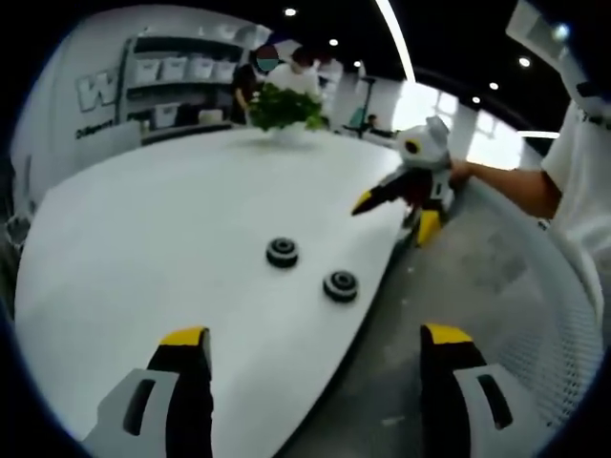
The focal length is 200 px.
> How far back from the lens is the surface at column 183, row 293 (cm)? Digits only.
19.3
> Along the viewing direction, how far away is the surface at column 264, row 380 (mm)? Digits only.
141
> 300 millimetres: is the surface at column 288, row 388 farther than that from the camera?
No
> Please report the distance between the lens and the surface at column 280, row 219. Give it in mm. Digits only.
349
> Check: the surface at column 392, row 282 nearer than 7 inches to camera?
No
